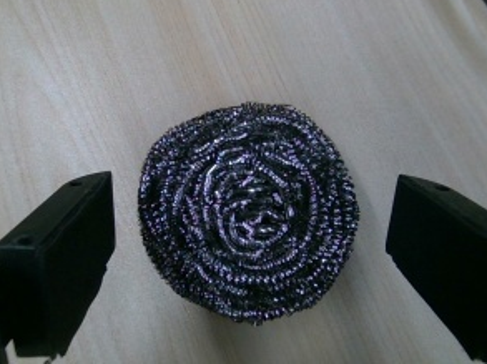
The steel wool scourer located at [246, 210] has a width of 56 mm.
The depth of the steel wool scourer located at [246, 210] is 90 mm.
